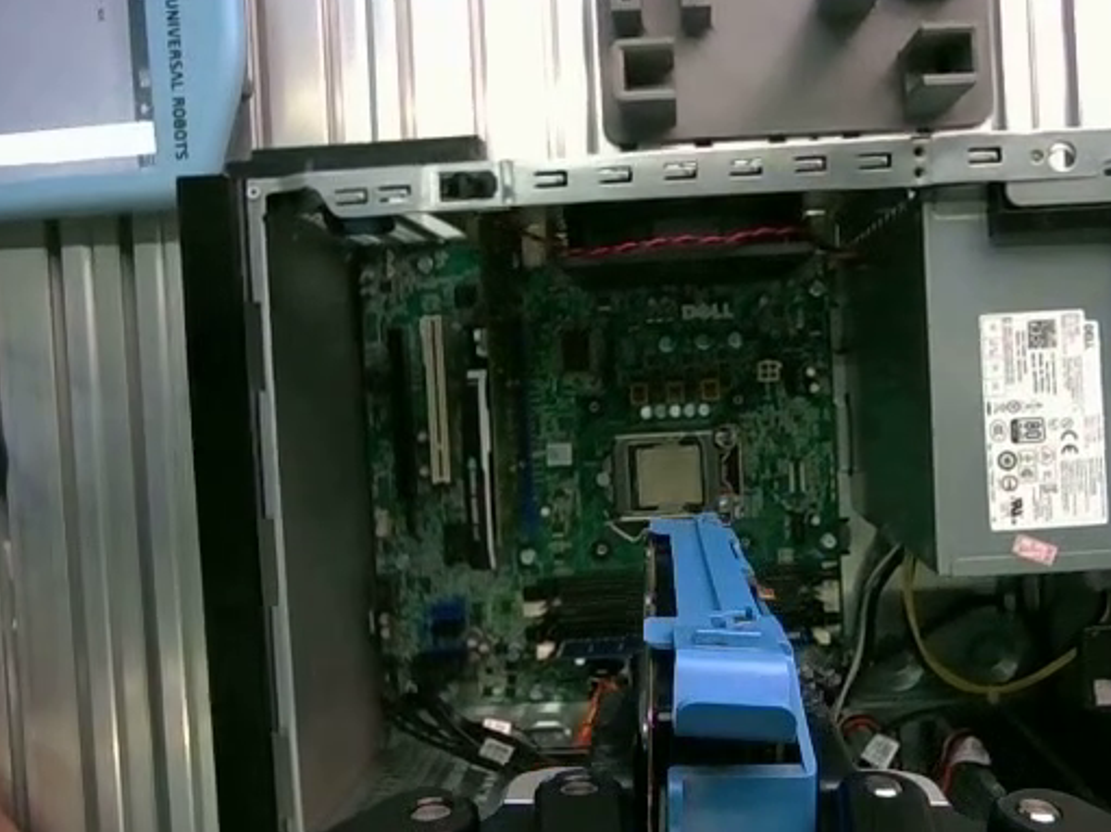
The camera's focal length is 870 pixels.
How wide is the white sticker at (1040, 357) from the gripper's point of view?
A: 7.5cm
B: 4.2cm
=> B
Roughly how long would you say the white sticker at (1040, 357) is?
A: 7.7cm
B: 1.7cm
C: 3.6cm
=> A
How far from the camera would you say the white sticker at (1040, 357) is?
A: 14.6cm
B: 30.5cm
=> B
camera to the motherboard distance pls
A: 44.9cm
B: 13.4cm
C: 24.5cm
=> A
